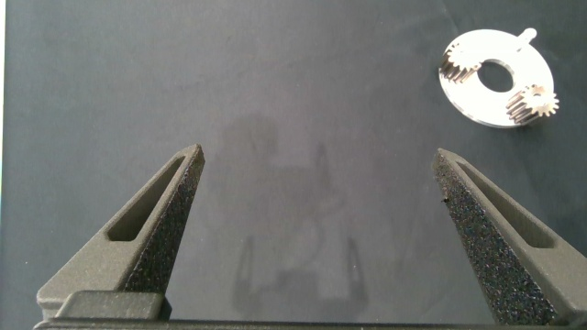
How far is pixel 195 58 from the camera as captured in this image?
365 mm

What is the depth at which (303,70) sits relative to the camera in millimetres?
362

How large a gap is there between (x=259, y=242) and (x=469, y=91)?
300mm

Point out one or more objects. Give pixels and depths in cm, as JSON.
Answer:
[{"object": "disc", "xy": [481, 104], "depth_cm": 34.7}]

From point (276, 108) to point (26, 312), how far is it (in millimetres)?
319

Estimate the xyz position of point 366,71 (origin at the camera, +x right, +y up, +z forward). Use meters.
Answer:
(0.089, 0.114, 0.362)

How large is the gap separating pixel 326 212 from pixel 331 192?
22mm

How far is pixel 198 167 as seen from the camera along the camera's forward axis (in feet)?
0.39

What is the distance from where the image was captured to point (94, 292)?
6.3cm

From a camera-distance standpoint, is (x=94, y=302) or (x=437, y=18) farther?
(x=437, y=18)

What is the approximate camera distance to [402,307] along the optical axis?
0.943 feet

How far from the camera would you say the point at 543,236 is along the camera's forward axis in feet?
0.27

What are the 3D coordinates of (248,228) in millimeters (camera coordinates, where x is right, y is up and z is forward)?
(-47, -66, 307)

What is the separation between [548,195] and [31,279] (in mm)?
542

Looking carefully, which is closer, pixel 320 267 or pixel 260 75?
pixel 320 267

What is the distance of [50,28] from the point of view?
14.83 inches

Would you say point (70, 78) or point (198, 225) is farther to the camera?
point (70, 78)

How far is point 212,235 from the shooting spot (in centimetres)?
30.5
